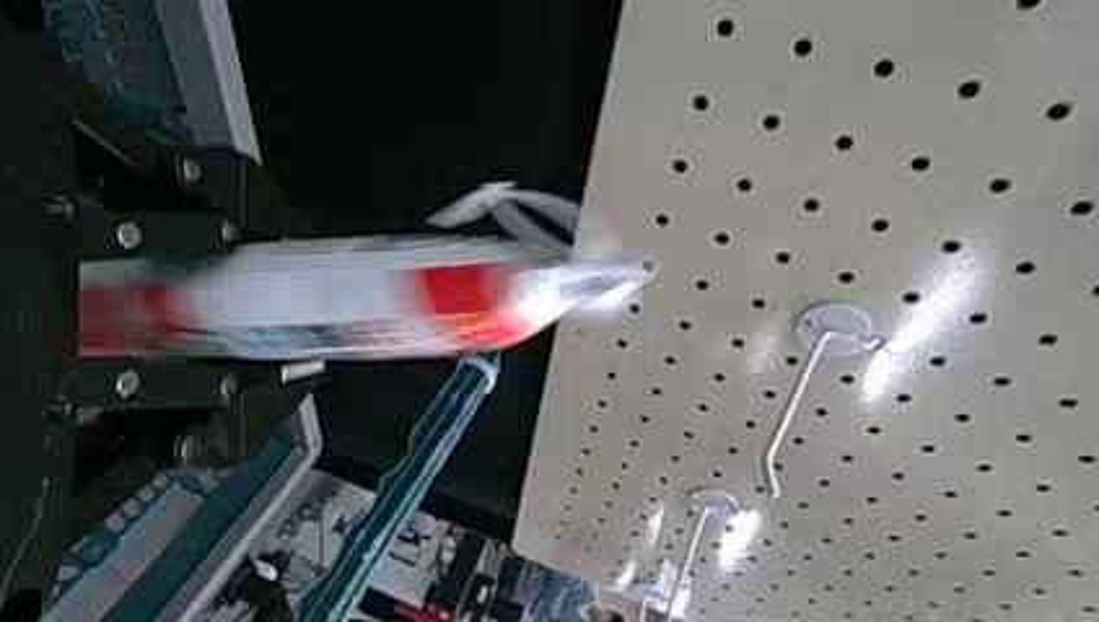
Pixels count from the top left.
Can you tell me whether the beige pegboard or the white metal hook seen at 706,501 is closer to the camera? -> the beige pegboard
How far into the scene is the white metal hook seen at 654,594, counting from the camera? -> 51.6 centimetres
